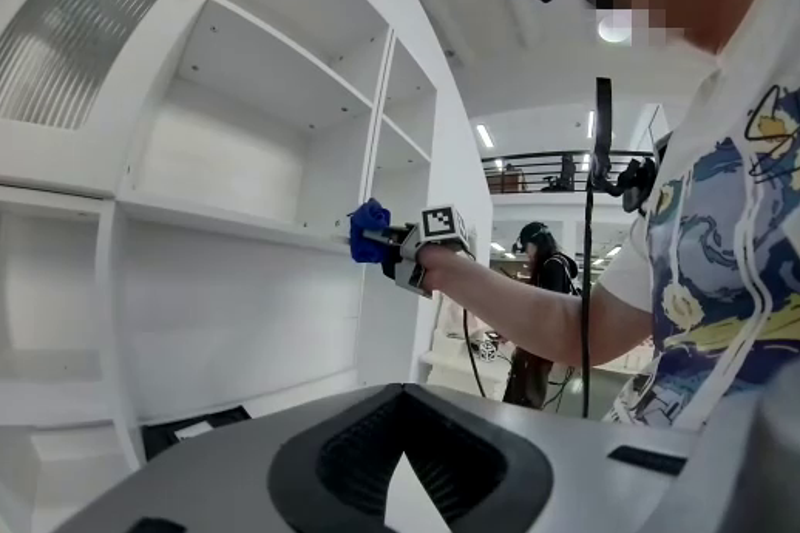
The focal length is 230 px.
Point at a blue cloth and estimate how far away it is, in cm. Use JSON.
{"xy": [371, 217], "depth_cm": 42.6}
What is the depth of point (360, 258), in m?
0.446
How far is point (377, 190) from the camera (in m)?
0.810
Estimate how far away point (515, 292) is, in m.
0.324
